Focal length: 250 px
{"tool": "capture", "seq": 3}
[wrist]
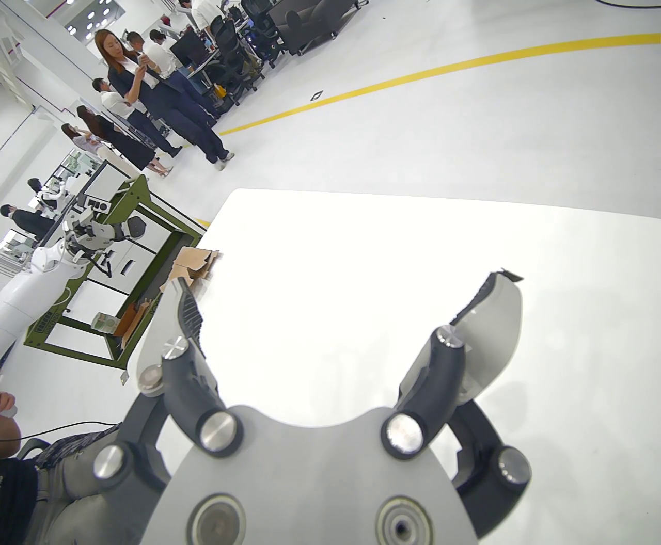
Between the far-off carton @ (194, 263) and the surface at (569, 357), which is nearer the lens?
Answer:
surface at (569, 357)
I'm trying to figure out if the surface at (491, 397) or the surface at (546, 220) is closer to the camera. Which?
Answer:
surface at (491, 397)
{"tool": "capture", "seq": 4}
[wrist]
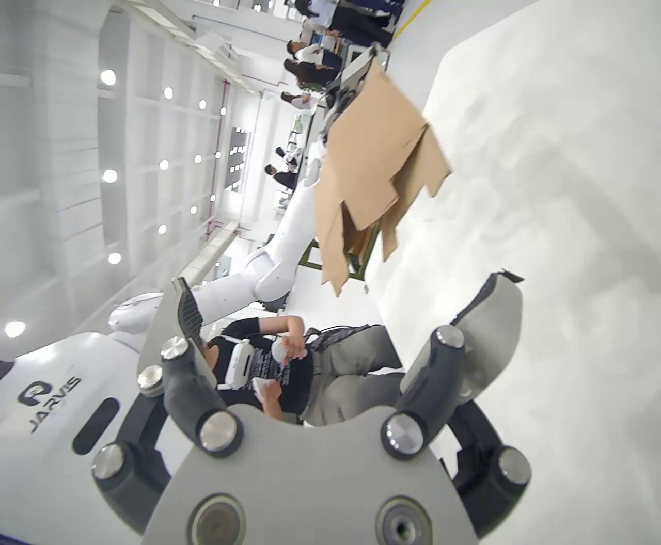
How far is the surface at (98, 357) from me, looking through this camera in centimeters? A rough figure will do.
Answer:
34
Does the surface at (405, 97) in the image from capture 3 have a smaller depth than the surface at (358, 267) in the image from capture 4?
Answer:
No.
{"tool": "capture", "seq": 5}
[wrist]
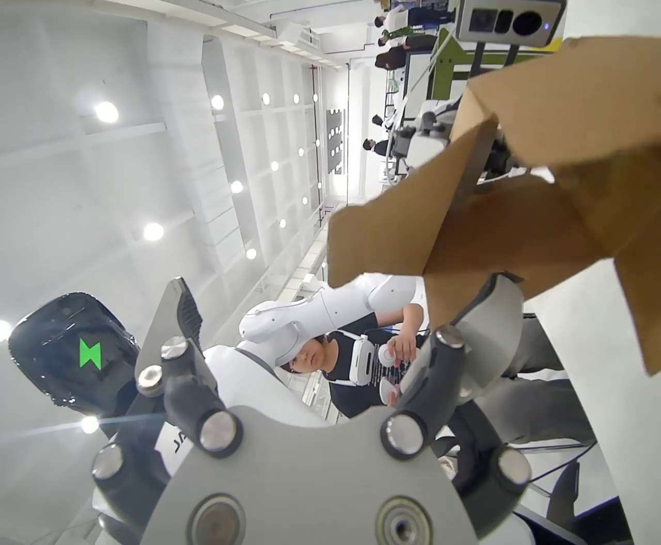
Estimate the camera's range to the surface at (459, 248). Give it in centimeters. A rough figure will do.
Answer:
12
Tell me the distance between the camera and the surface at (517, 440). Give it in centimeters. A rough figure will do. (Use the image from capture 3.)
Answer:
20
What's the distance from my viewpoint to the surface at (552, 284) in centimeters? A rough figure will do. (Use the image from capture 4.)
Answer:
22
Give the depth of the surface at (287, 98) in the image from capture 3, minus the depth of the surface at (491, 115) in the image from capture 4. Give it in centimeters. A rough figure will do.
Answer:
234
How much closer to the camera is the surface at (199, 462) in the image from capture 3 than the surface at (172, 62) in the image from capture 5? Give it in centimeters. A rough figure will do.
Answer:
373
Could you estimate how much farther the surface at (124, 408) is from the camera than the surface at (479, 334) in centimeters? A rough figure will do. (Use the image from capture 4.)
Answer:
23
